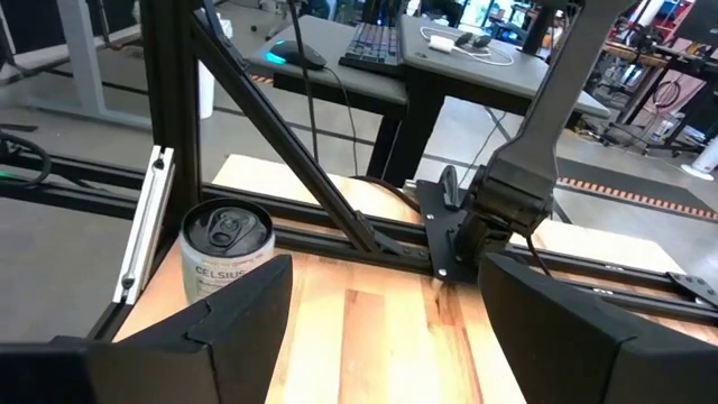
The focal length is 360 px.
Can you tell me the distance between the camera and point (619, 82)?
4.03m

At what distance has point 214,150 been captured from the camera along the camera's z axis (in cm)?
203.3

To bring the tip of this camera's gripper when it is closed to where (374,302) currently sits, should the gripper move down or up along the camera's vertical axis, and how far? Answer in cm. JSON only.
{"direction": "down", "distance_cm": 9.0}

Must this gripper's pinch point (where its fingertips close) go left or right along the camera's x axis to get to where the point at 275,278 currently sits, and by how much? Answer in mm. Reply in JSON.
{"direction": "left", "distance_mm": 30}

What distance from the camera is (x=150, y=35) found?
0.29 meters

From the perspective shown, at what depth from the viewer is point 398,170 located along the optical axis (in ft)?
2.95

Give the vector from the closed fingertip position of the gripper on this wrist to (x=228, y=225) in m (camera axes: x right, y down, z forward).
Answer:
(-0.091, -0.006, 0.119)

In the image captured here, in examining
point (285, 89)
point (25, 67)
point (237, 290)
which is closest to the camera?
point (237, 290)

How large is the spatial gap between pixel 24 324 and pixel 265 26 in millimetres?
3239

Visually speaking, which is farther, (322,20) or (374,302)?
(322,20)

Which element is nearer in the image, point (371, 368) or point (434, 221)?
point (371, 368)

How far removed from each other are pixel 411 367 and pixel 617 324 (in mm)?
316

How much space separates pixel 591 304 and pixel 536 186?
34.5 cm

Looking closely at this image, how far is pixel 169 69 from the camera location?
0.31 meters

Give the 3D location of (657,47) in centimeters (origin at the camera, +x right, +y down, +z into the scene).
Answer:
(302.8, -157.1, 359.1)

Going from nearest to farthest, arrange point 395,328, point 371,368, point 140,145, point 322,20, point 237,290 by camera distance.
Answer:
point 237,290 < point 371,368 < point 395,328 < point 322,20 < point 140,145

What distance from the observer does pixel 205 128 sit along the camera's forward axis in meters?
2.21

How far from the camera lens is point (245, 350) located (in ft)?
0.23

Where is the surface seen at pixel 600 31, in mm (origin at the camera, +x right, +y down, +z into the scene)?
(229, -161, 335)

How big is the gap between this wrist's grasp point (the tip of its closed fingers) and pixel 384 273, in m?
0.34

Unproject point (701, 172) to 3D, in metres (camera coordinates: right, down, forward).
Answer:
(3.502, -0.327, 3.630)

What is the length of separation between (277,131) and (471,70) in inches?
21.99

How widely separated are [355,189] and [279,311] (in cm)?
47.9

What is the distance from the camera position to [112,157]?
173.0 cm

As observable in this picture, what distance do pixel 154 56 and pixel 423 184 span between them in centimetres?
40.8

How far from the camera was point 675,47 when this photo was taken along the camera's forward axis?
356.0 centimetres

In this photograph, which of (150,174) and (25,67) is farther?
(25,67)
